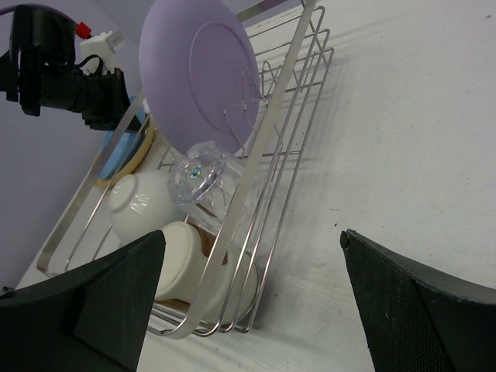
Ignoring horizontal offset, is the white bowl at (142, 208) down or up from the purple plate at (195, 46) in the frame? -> Down.
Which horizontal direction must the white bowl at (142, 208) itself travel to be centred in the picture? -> Right.
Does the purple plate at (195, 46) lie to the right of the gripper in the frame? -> No.
